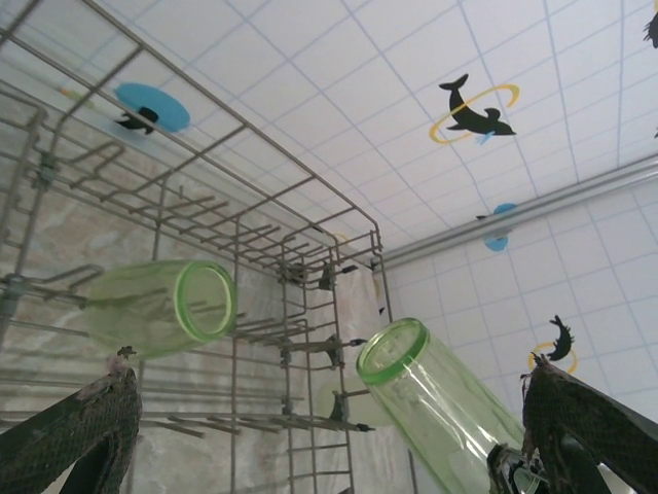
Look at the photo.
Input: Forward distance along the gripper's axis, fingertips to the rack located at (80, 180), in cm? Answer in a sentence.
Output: The along-axis distance from the fingertips to the rack located at (80, 180) works out to 25.8 centimeters.
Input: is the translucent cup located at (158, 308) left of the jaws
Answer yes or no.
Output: Yes
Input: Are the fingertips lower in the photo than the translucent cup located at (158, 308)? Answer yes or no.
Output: Yes.
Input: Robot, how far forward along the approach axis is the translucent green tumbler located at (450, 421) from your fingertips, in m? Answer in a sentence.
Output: Moving straight along its axis, the tool tip reaches the level of the translucent green tumbler located at (450, 421) after 0.121 meters.
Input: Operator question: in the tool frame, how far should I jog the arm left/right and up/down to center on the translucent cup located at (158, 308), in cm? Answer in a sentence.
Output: To line the gripper up with the translucent cup located at (158, 308) in its own frame, it should move 12.1 centimeters to the left and 9.4 centimeters down.
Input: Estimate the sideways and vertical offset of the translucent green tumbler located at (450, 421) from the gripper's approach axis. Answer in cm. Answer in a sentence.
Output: The in-plane displacement from the gripper axis to the translucent green tumbler located at (450, 421) amounts to 8.3 centimeters to the right and 15.9 centimeters down.
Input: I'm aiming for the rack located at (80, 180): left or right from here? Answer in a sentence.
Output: Horizontally, the rack located at (80, 180) is offset from the gripper to the left.
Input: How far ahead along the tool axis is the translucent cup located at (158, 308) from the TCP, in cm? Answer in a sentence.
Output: Measured along the approach axis, the fingertips are short of the translucent cup located at (158, 308) by 16.2 centimeters.
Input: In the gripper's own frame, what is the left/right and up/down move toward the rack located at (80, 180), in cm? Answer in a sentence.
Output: The alignment correction needed for the rack located at (80, 180) in the gripper's own frame is 21.3 centimeters to the left and 3.2 centimeters down.
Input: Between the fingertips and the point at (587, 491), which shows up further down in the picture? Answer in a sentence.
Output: In the picture, the point at (587, 491) appears further down.
